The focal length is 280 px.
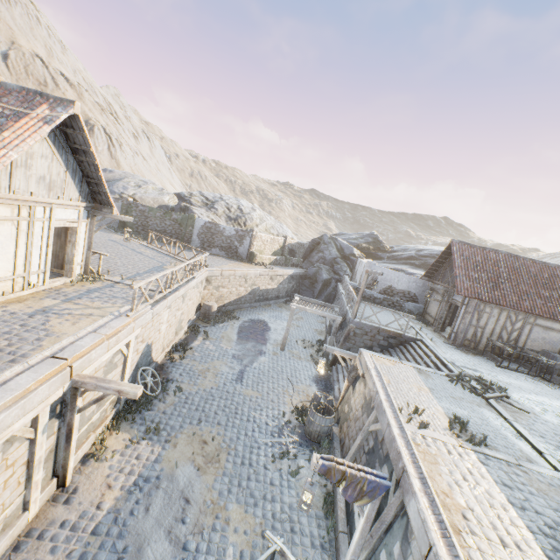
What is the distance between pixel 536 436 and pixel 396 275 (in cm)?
1494

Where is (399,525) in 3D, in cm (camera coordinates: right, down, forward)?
(234, 481, 549)

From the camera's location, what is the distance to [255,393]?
1256 centimetres

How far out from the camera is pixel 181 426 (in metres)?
9.63

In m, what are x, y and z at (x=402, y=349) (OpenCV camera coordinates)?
(6.82, 3.86, 15.54)

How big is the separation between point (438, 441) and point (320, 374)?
912 cm

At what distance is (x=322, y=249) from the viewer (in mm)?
32500

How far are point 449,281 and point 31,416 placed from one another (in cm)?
2055

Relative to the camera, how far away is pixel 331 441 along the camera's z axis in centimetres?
1028

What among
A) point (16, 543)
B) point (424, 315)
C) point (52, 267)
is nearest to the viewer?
point (16, 543)

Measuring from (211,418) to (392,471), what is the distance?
647 cm

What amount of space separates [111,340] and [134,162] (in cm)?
5914

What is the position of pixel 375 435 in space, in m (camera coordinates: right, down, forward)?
(2.72, 4.42, 7.96)

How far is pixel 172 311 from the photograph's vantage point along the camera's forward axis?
13430 mm

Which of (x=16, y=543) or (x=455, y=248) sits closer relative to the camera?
(x=16, y=543)

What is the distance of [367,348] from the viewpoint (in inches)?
647

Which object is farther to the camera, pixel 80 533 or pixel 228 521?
pixel 228 521

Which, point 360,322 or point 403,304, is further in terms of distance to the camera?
point 403,304

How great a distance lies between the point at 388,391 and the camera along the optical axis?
339 inches

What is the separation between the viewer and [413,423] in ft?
24.3

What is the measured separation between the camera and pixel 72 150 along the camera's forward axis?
929 centimetres

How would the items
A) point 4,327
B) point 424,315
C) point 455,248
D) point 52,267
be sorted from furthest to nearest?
1. point 424,315
2. point 455,248
3. point 52,267
4. point 4,327

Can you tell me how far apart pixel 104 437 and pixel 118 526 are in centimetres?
265
